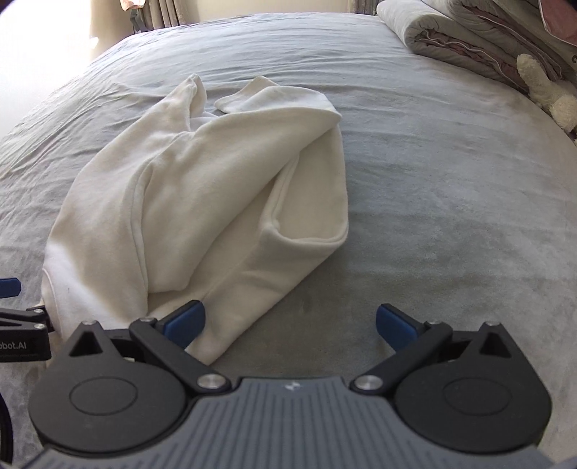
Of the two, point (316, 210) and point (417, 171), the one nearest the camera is point (316, 210).
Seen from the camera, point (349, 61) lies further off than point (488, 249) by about 0.24 metres.
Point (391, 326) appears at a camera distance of 0.11 metres.
